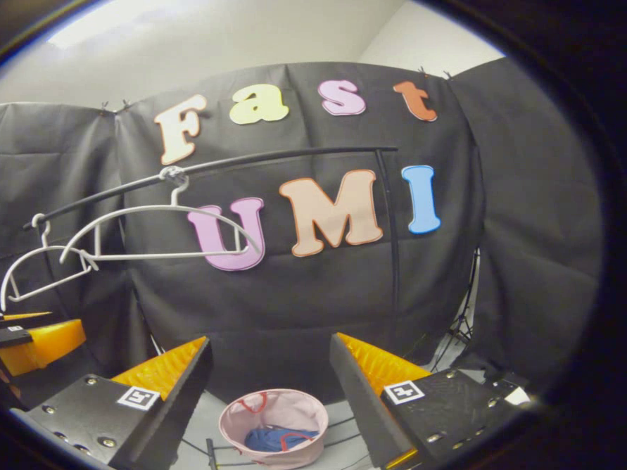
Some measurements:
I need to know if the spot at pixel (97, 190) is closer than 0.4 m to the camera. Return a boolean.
false
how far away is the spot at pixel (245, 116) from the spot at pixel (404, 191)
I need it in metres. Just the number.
0.699
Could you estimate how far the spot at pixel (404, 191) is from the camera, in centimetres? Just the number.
81.4
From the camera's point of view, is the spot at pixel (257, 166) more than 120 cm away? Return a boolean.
false
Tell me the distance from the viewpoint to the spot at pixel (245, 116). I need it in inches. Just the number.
29.6
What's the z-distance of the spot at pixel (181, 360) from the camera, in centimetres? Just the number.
9.5
